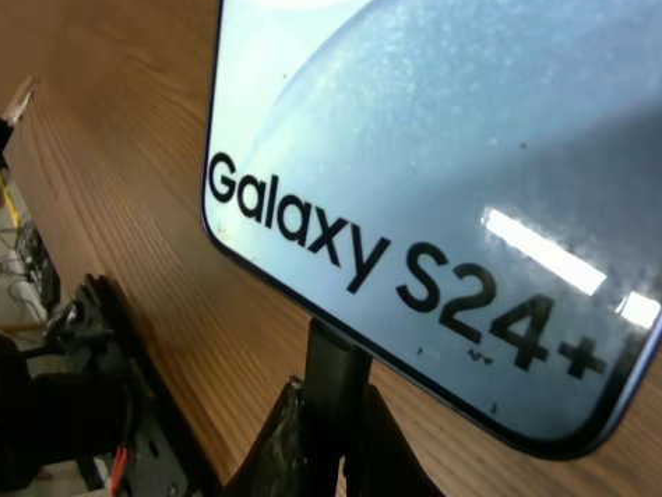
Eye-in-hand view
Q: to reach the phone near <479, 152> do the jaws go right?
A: Yes.
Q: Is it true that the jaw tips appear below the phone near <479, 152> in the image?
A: Yes.
